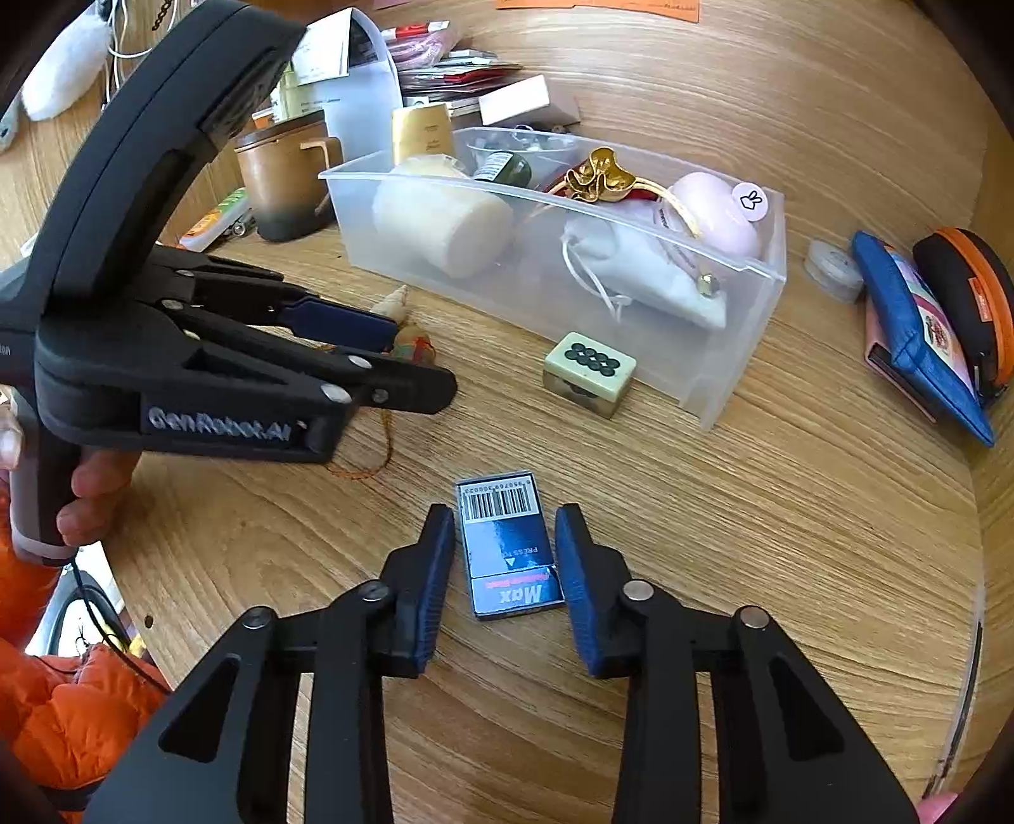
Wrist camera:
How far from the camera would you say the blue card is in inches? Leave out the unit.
4.5
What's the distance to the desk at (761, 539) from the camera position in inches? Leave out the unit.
4.6
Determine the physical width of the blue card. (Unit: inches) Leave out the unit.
1.0
